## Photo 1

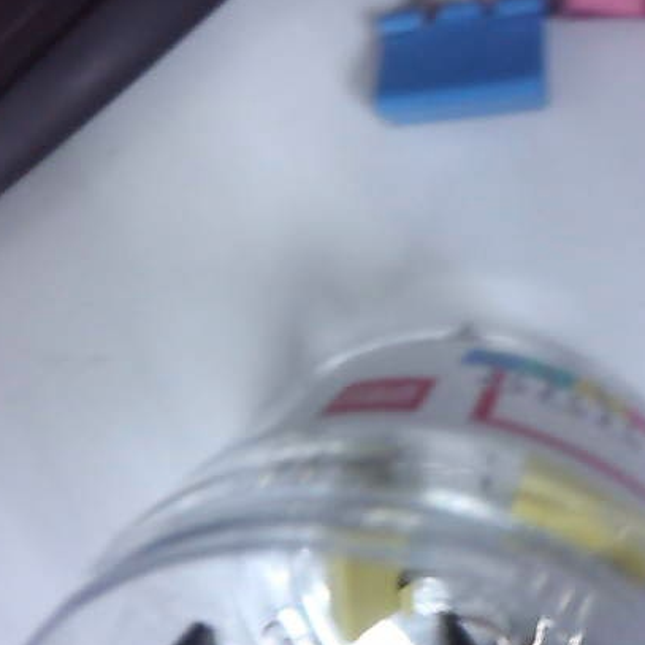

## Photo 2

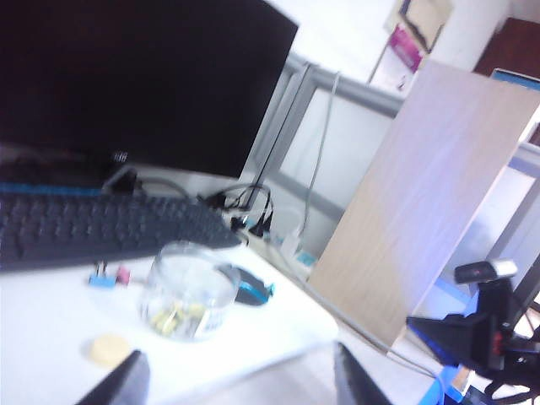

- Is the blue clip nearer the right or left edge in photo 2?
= left
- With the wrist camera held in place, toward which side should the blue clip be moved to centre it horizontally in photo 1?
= left
